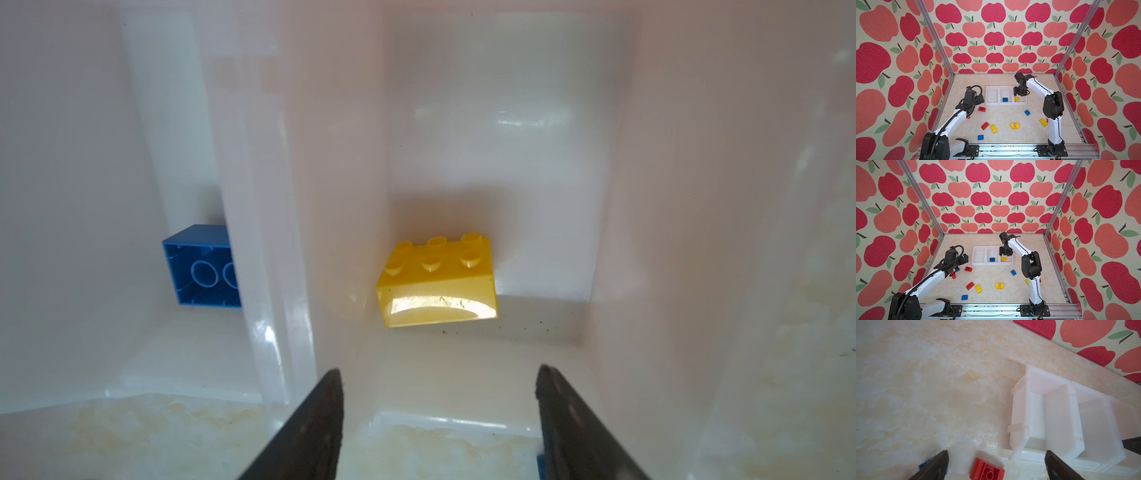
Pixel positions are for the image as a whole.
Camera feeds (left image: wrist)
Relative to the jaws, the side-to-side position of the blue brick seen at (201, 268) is 11.0 cm left.
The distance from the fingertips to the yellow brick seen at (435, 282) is 4.1 cm.
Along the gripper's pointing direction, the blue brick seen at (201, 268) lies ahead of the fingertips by 6.5 cm.
